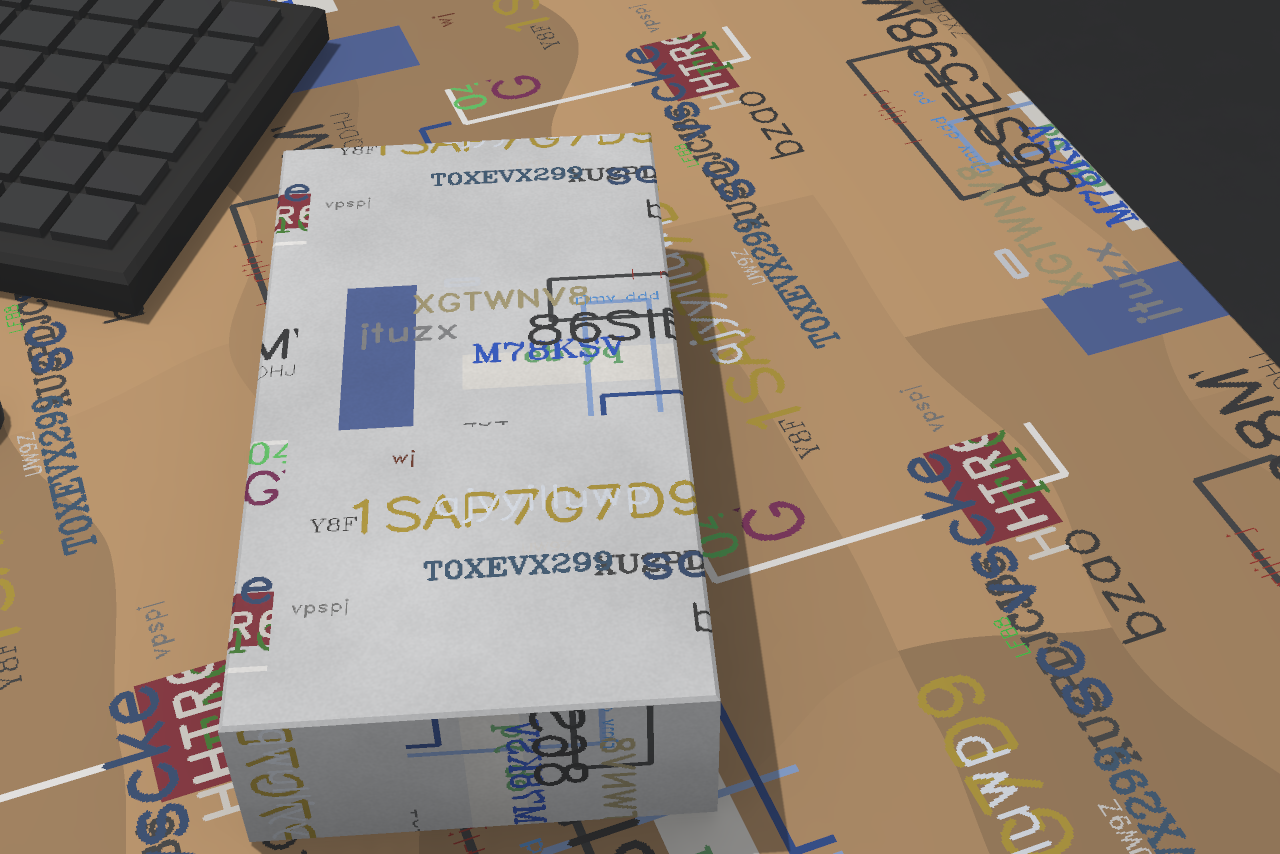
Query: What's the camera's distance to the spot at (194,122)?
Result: 508 mm.
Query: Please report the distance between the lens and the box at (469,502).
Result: 379 mm.
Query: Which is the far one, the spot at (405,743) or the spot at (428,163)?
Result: The spot at (428,163).
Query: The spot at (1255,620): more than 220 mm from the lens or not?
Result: Yes.
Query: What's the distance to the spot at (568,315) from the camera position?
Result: 419 mm.
